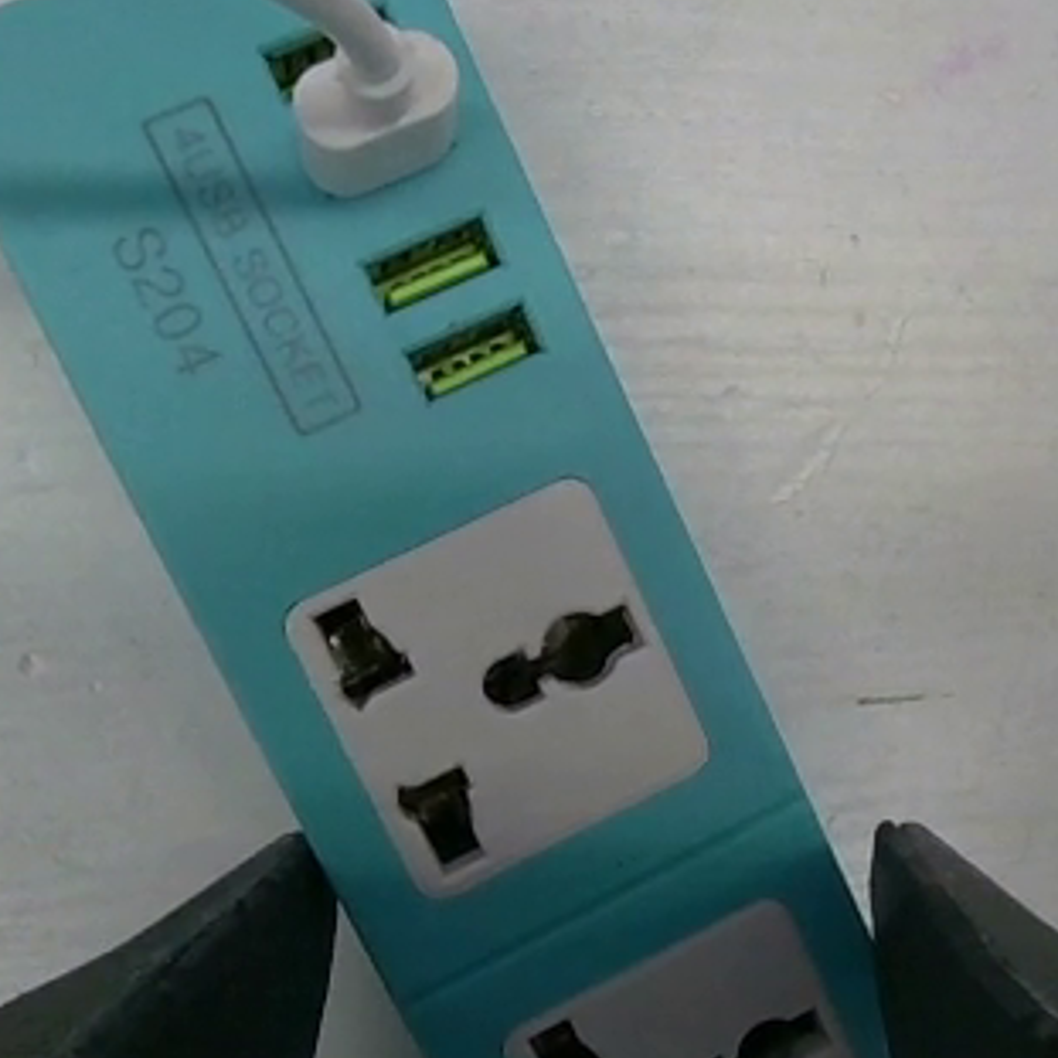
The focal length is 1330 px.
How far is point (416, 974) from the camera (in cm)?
13.4
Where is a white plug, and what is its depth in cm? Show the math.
Location: (372, 134)
Endpoints: (299, 143), (459, 83)
Span in the image = √((459 − 299)² + (143 − 83)²) = 171 px
Actual span ≈ 1.5 cm
Distance = focal length × actual span / span in the image = 1330 × 1.5 / 171 = 11.7 cm
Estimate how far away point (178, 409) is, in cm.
12.5
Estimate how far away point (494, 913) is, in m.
0.135
